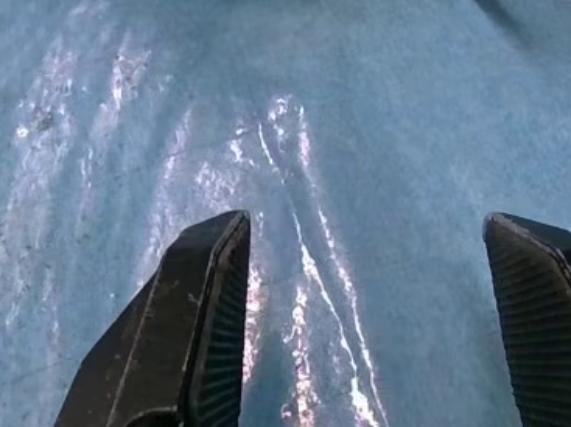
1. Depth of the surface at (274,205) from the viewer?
About 14.4cm from the camera.
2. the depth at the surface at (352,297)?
13.2cm, roughly.
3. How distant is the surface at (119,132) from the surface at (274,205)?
The distance is about 4.6cm.
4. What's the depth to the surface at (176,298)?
It's about 7.4cm away.
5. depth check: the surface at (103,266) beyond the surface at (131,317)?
Yes
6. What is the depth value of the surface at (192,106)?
Somewhere near 15.9cm.
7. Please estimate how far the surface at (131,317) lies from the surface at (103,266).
Estimated: 7.0cm.
